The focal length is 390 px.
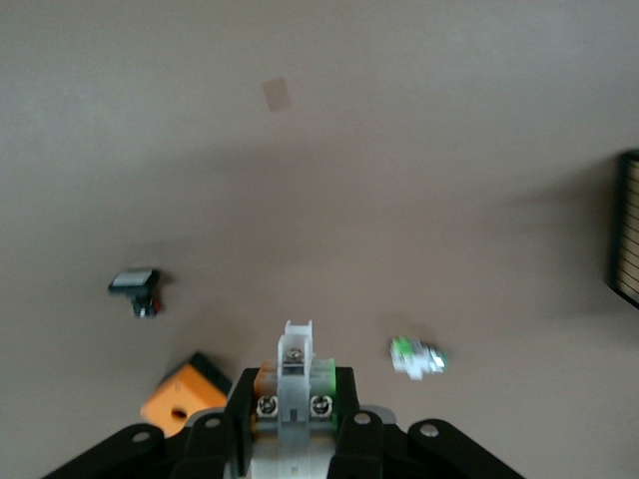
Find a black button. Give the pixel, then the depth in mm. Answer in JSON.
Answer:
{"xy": [138, 289], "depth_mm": 458}

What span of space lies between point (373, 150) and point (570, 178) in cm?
21.1

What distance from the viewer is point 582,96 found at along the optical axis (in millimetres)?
378

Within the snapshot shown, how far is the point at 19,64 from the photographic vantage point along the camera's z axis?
406 mm

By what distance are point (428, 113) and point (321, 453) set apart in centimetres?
35.0

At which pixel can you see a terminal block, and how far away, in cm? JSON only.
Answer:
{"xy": [298, 375], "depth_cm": 13.9}

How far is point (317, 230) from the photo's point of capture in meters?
0.448

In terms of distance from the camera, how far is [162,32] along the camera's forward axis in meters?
0.385

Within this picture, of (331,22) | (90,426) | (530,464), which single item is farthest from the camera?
(90,426)

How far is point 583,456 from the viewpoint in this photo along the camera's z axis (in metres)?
0.540

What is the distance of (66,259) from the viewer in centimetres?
48.8

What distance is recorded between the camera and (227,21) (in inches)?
14.84

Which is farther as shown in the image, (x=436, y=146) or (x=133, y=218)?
(x=133, y=218)

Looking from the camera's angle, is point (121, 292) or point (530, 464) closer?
point (121, 292)

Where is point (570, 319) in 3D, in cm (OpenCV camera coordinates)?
(30.2, 9.3, 46.7)

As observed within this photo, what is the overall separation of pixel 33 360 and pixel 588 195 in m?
0.748

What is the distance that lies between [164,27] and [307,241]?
0.871ft

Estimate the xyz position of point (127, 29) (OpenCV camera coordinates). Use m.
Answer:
(-0.197, -0.216, 0.386)

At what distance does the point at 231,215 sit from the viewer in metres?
0.450
